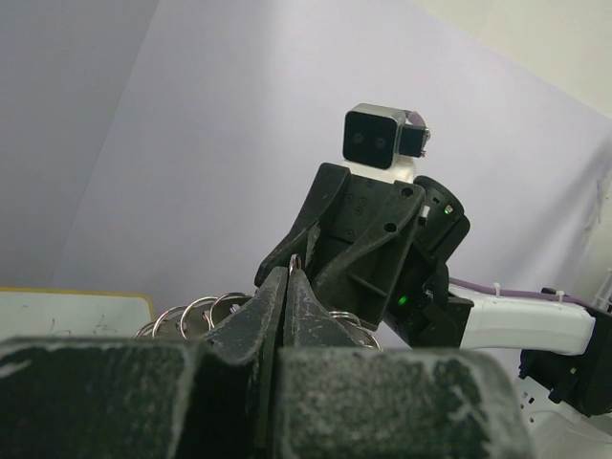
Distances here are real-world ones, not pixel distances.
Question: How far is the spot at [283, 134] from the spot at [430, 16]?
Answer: around 36.2 centimeters

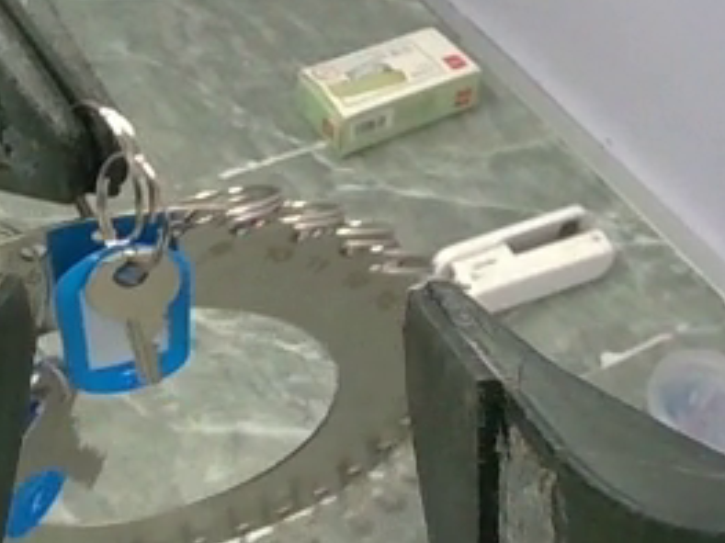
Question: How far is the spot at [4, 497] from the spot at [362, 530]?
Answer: around 42.4 centimeters

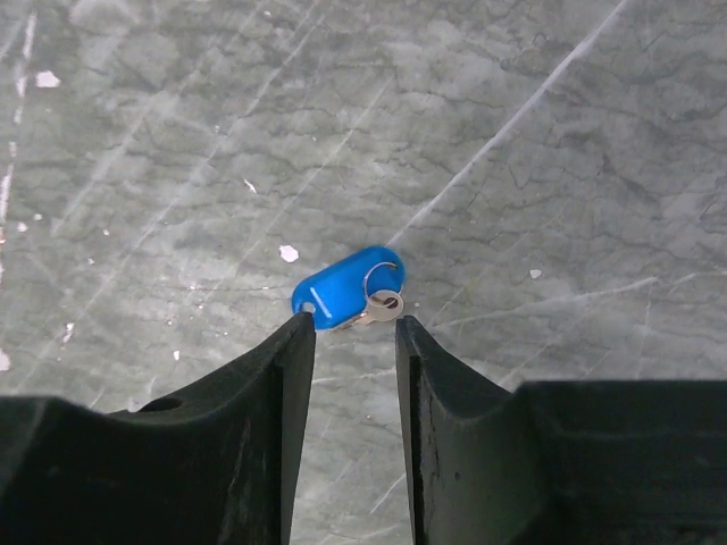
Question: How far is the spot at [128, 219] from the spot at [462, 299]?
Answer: around 13.9 centimeters

